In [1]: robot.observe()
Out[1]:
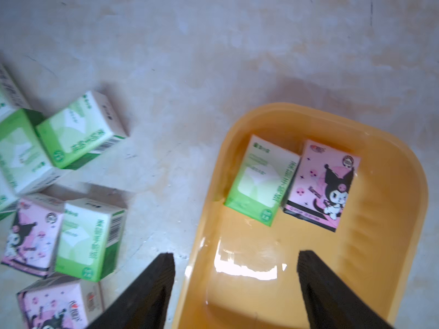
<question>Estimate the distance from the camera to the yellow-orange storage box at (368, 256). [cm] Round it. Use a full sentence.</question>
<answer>In camera coordinates, the yellow-orange storage box at (368, 256) has a depth of 17 centimeters.</answer>
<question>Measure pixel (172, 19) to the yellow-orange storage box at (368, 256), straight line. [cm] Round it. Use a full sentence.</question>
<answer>The direct distance between pixel (172, 19) and the yellow-orange storage box at (368, 256) works out to 32 centimeters.</answer>
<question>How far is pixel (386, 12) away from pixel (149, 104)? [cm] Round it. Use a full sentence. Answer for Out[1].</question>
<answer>Taking depth into account, pixel (386, 12) and pixel (149, 104) are 29 centimeters apart.</answer>
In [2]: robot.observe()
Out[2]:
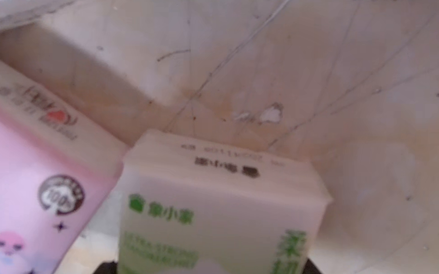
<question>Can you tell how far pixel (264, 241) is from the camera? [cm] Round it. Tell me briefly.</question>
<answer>Looking through the camera, pixel (264, 241) is about 8 centimeters away.</answer>
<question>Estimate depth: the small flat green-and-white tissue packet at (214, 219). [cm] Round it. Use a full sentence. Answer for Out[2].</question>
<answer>The distance between the lens and the small flat green-and-white tissue packet at (214, 219) is 7 centimeters.</answer>
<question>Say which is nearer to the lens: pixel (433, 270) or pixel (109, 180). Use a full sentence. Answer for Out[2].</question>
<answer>The nearer to the camera, of pixel (433, 270) and pixel (109, 180), is pixel (109, 180).</answer>
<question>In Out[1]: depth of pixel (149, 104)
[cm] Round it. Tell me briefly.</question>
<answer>The distance from the camera to pixel (149, 104) is 23 centimeters.</answer>
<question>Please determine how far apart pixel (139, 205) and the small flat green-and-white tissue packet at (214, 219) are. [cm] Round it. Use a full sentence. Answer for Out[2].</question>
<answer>As the crow flies, pixel (139, 205) to the small flat green-and-white tissue packet at (214, 219) is 2 centimeters.</answer>
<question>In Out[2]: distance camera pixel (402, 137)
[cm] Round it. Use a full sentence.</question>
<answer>The estimated depth of pixel (402, 137) from the camera is 10 centimeters.</answer>
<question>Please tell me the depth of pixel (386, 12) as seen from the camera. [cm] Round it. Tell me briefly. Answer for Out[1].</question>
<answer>The distance from the camera to pixel (386, 12) is 19 centimeters.</answer>
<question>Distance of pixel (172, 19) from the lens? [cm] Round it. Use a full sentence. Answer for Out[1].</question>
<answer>The estimated depth of pixel (172, 19) from the camera is 22 centimeters.</answer>
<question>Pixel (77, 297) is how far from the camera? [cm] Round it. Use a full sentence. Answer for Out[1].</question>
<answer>From where the picture was taken, pixel (77, 297) is about 21 centimeters away.</answer>
